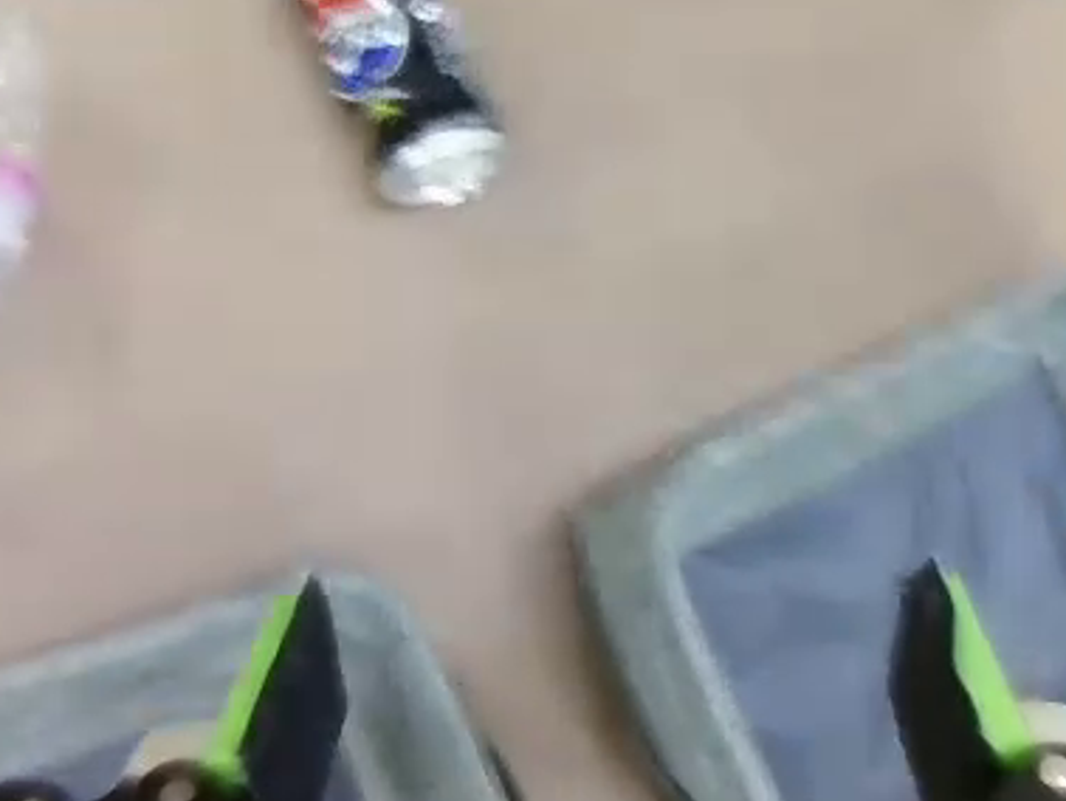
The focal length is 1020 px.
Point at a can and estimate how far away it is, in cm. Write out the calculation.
Pixel: (384, 29)
Edge pixels: (331, 82), (457, 31)
Apparent size = √((457 - 331)² + (82 - 31)²) = 136 px
True size ≈ 5.1 cm
Depth = focal length · true size / apparent size = 1020 · 5.1 / 136 = 38.2 cm
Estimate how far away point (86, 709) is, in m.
0.32
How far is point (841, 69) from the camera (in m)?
0.47
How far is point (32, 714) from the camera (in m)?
0.31
